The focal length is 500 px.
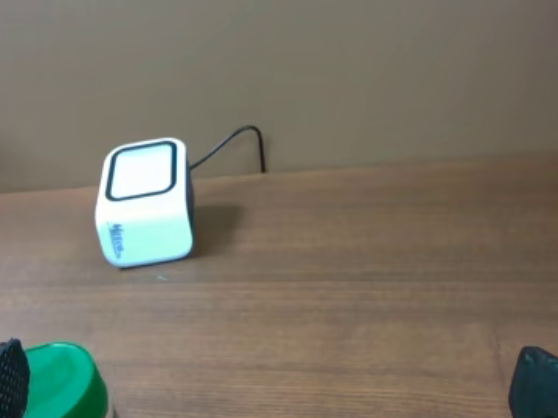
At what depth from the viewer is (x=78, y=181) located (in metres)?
0.70

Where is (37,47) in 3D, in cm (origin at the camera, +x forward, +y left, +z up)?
(60.3, 29.8, 20.0)

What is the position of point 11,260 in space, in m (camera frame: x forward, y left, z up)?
(0.539, 0.289, -0.056)

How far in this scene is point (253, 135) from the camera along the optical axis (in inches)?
24.59

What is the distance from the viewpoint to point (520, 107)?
0.56m

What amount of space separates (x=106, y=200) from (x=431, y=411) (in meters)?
0.34

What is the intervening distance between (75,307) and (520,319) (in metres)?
0.36

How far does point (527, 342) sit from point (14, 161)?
0.66 m

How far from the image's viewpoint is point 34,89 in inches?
24.91

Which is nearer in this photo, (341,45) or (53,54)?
(341,45)

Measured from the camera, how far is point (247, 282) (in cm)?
44.4

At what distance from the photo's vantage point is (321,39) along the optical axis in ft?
1.81

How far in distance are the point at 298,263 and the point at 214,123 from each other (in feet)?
0.81

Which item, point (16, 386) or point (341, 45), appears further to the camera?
point (341, 45)

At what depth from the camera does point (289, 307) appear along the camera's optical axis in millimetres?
406

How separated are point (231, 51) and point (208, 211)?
0.611 ft

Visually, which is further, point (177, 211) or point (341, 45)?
point (341, 45)

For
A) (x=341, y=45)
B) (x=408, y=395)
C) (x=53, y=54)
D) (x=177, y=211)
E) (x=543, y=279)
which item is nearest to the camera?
(x=408, y=395)

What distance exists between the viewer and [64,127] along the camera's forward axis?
0.66m

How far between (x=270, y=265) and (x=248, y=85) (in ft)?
0.78

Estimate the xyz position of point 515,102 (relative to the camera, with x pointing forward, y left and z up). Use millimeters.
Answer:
(559, -264, 119)

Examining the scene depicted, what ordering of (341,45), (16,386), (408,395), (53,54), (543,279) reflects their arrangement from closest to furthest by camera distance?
(16,386), (408,395), (543,279), (341,45), (53,54)

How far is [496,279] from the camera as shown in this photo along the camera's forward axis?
1.308ft
